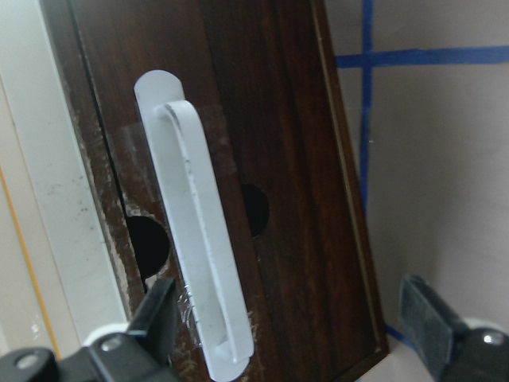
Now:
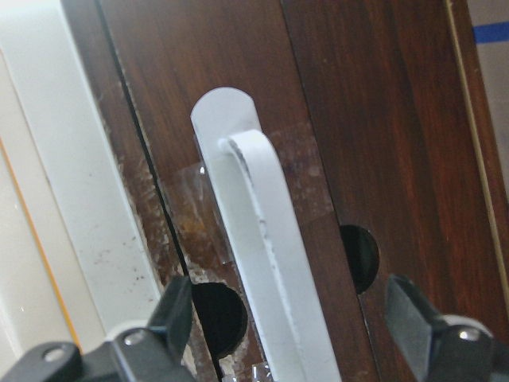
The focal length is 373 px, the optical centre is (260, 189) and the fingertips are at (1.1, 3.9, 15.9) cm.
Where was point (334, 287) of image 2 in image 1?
[236, 229]
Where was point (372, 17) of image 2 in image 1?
[267, 39]
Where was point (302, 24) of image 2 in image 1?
[218, 35]
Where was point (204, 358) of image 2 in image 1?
[134, 274]
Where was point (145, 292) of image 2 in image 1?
[87, 221]
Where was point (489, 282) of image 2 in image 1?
[346, 237]
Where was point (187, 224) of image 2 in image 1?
[126, 168]
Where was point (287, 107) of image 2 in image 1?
[205, 92]
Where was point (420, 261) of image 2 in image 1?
[298, 217]
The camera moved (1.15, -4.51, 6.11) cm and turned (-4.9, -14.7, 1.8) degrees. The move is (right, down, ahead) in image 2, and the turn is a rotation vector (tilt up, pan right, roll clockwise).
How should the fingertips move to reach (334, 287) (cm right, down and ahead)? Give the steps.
Same point in image 1: (236, 229)
Lens distortion: small
With the camera's turn undone = (236, 229) rotated by (4.9, 14.7, -1.8) degrees = (333, 196)
Disparity in y = 196 - 287 = -91 px
Pixels from centre = 196 - 189 = 7 px
Depth = (focal length × move down - pixels from centre × move ahead) / disparity = (373 × (-4.51) - 7 × 6.11) / (-91) = (-1682.23 - 42.77) / (-91) = -1725 / (-91) = 19.0 cm
Right of the camera = (x - centre x) × depth / focal length = (334 - 260) × 19.0 / 373 = 3.8 cm
Down from the camera = (y - centre y) × depth / focal length = (287 - 189) × 19.0 / 373 = 5.0 cm
From the fingertips = (right, down, depth) - fingertips = (3.8, 5.0, 19.0) - (1.1, 3.9, 15.9) = (2.7, 1.1, 3.1) cm
Between the fingers? no
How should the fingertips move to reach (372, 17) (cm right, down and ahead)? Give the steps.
Same point in image 1: (267, 39)
Lens distortion: small
With the camera's turn undone = (267, 39) rotated by (4.9, 14.7, -1.8) degrees = (362, -8)
Disparity in y = -8 - 17 = -25 px
Pixels from centre = -8 - 189 = -197 px
Depth = (focal length × move down - pixels from centre × move ahead) / disparity = (373 × (-4.51) - (-197) × 6.11) / (-25) = (-1682.23 - (-1203.67)) / (-25) = -478.56 / (-25) = 19.1 cm
Right of the camera = (x - centre x) × depth / focal length = (372 - 260) × 19.1 / 373 = 5.7 cm
Down from the camera = (y - centre y) × depth / focal length = (17 - 189) × 19.1 / 373 = -8.8 cm
From the fingertips = (right, down, depth) - fingertips = (5.7, -8.8, 19.1) - (1.1, 3.9, 15.9) = (4.6, -12.7, 3.2) cm
Between the fingers? no
